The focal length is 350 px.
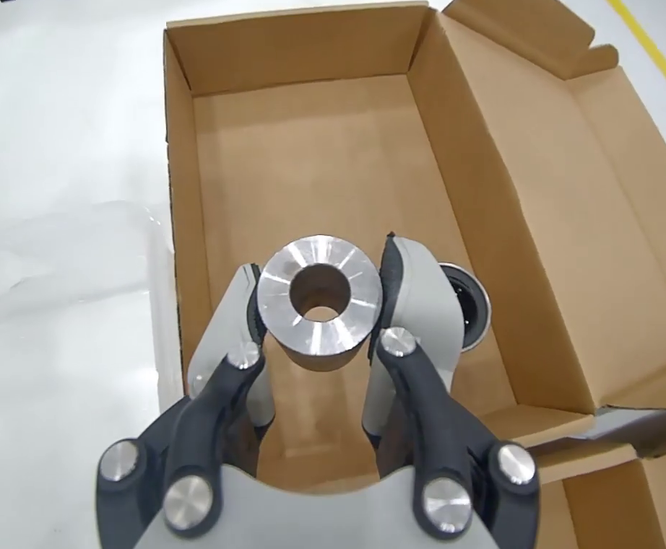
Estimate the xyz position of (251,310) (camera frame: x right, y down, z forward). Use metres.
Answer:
(-0.026, 0.011, 0.105)

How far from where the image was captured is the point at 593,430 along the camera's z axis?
18.3 cm

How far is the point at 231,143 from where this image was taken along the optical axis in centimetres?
29.1

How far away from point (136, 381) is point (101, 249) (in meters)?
0.097

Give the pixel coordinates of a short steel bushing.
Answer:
[317,324]

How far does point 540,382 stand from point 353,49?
29.8 cm

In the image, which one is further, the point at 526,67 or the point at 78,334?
the point at 526,67

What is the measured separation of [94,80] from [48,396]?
0.280m

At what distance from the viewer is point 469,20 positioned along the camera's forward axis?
27.7cm

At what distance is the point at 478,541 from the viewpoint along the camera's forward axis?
0.054 meters

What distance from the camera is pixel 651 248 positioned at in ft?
1.016

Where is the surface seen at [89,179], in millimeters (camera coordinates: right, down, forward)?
(-203, -79, 279)

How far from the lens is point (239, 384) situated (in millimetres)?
82

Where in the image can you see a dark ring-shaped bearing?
[470,309]

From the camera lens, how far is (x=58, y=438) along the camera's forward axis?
221 mm

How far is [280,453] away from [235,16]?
0.314 metres

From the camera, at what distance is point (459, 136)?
263 millimetres

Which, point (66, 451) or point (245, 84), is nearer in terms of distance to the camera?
point (66, 451)

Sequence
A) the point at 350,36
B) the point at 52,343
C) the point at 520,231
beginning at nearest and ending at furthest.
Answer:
the point at 520,231
the point at 52,343
the point at 350,36
